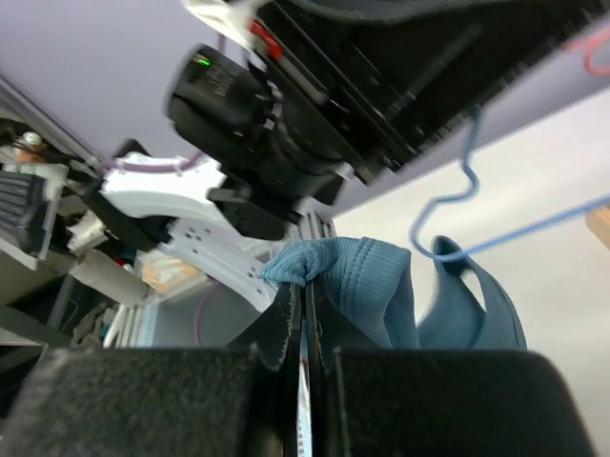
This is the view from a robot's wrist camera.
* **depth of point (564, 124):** 70.8 cm.
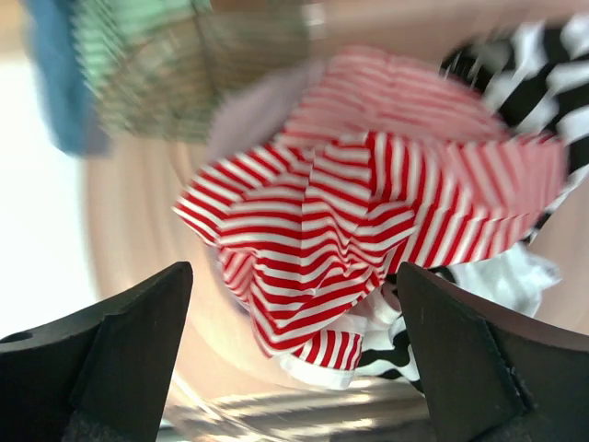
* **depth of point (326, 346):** 21.6 cm.
